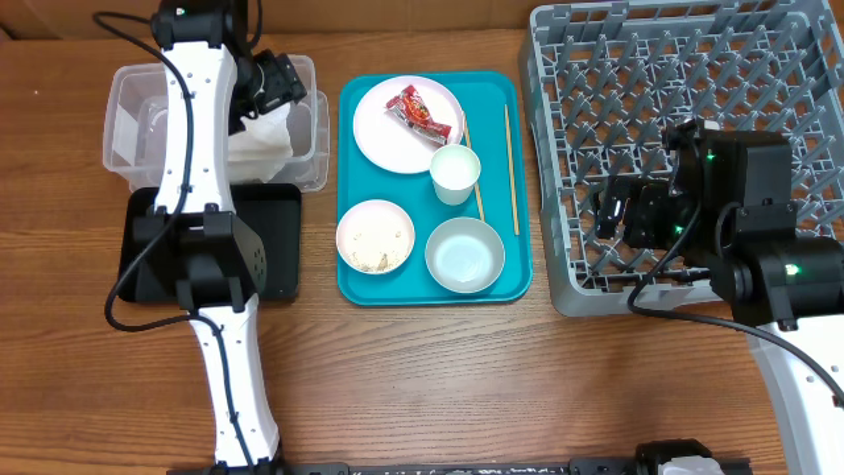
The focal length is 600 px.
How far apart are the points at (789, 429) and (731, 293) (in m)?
0.103
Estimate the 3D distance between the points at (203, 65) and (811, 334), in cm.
56.7
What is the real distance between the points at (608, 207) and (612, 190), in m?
0.018
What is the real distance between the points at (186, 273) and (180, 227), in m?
0.047
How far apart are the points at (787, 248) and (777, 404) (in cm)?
11.5
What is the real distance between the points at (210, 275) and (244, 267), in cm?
4.4
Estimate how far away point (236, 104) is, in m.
0.782
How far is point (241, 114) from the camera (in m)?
0.779
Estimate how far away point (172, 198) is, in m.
0.557
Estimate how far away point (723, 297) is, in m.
0.463
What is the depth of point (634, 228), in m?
0.602
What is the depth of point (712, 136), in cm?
50.3
